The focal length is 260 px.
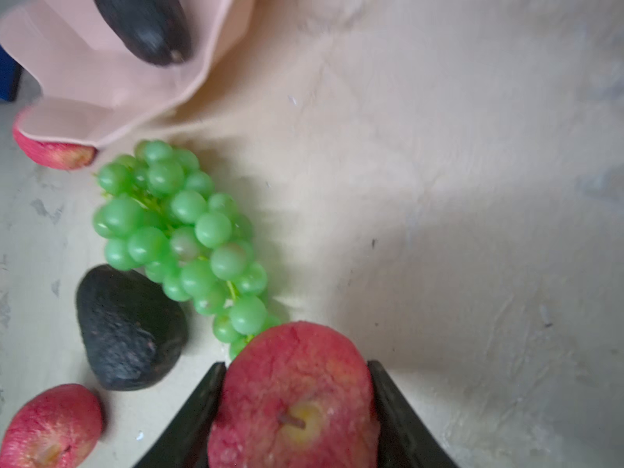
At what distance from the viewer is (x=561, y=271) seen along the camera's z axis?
4.63 inches

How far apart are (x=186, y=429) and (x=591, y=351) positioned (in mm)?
150

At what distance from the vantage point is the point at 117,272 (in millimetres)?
170

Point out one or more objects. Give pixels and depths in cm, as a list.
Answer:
- held apple [296, 399]: 7.1 cm

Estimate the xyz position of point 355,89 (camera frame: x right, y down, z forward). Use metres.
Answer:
(0.025, -0.079, 0.155)

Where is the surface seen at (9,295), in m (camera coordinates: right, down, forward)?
(-0.353, 0.067, 0.284)

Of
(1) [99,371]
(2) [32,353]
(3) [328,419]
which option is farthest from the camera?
(2) [32,353]

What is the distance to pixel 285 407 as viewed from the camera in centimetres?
7.0

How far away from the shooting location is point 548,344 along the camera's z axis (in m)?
0.117

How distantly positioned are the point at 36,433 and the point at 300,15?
0.317 m

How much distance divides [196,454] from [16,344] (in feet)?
1.208

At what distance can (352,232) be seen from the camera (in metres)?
0.149

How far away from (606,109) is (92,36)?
13.51 inches

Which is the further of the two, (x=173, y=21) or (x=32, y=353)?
(x=32, y=353)

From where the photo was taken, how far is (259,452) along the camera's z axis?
6.6 centimetres

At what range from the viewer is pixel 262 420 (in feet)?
0.226

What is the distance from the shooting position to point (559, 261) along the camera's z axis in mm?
118
